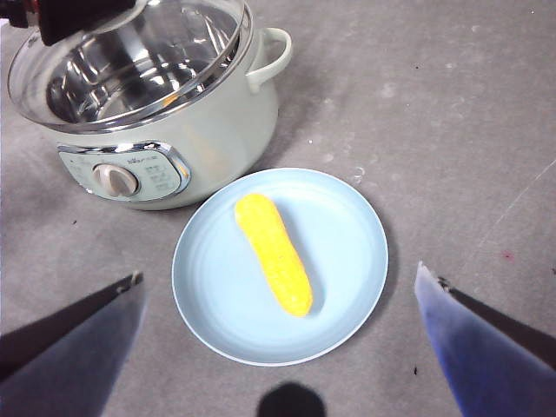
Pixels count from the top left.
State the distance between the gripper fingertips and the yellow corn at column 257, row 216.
~0.237 meters

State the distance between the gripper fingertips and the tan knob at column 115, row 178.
~0.278 meters

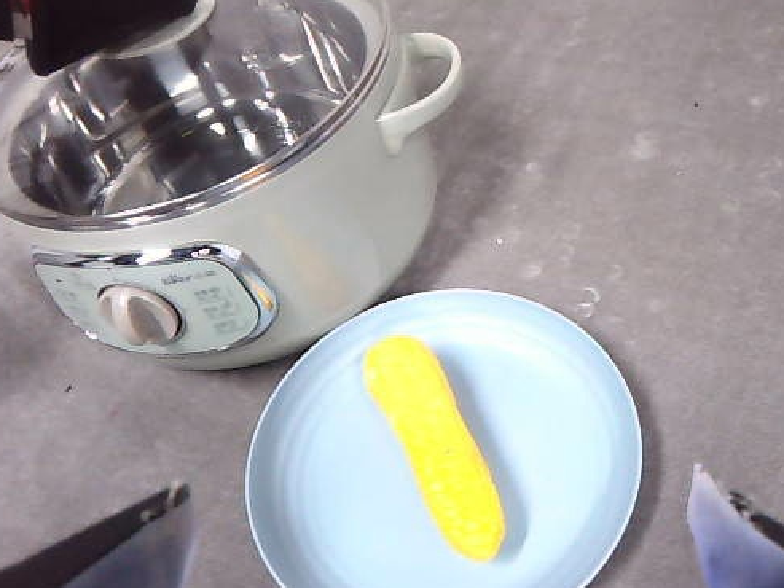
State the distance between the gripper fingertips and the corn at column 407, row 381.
~0.235 meters

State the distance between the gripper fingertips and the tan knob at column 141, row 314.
~0.279 meters

